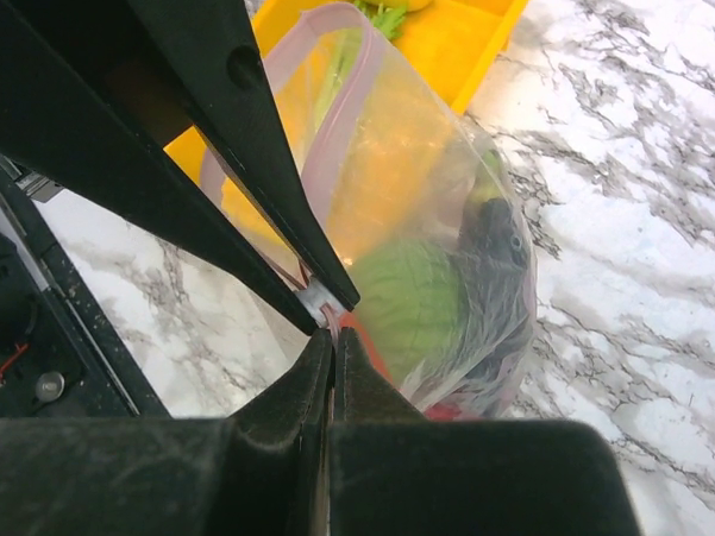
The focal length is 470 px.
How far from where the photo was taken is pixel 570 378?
0.405 meters

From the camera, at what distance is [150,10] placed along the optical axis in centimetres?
8.1

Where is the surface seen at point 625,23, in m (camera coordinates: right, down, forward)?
(0.291, -0.267, 0.507)

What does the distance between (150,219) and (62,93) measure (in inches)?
1.21

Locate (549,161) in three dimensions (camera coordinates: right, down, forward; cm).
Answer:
(19.3, -10.8, 47.0)

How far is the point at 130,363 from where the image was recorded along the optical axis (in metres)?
0.461

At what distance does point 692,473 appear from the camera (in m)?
0.372

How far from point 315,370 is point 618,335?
0.391m

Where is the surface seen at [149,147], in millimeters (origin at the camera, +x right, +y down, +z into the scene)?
(-43, -25, 96)

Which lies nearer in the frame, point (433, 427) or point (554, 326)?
point (433, 427)

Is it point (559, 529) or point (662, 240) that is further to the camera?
point (662, 240)

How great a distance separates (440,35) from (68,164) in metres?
0.523

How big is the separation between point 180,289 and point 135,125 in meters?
0.409

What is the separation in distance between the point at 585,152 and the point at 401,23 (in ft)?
0.788

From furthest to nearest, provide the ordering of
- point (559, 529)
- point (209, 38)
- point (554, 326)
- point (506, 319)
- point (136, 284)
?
point (136, 284) → point (554, 326) → point (506, 319) → point (209, 38) → point (559, 529)

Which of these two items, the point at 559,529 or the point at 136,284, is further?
the point at 136,284

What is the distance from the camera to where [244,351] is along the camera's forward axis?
449 mm

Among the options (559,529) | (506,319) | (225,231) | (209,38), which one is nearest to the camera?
(559,529)

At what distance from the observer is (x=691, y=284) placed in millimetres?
417

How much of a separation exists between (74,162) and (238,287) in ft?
1.275

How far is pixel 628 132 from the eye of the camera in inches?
18.45

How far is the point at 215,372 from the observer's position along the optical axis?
0.445 m

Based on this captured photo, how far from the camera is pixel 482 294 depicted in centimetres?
25.1
